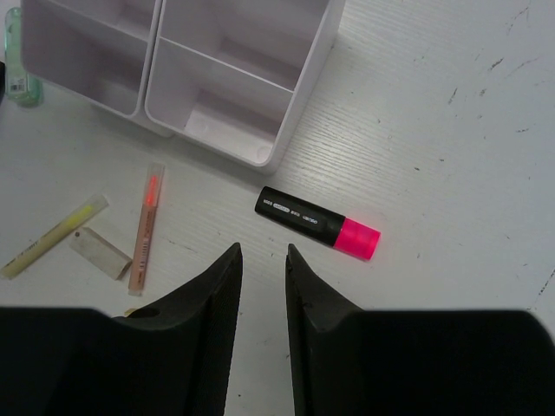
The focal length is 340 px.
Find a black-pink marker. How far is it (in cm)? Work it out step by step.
Pixel: (315, 221)
Endpoints: (259, 197), (376, 248)
Apparent size = sqrt((376 - 259)^2 + (248 - 197)^2) = 128 px
Actual size: about 10.5 cm
Depth = focal length * actual size / apparent size = 340 * 10.5 / 128 = 27.9 cm
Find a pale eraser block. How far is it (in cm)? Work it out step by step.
Pixel: (88, 243)
Endpoints: (74, 233), (126, 272)
Apparent size = sqrt((126 - 74)^2 + (272 - 233)^2) = 65 px
Actual size: about 5.7 cm
Depth = focal length * actual size / apparent size = 340 * 5.7 / 65 = 29.8 cm
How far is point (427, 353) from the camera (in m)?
0.031
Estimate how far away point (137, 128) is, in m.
0.306
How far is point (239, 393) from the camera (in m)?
0.299
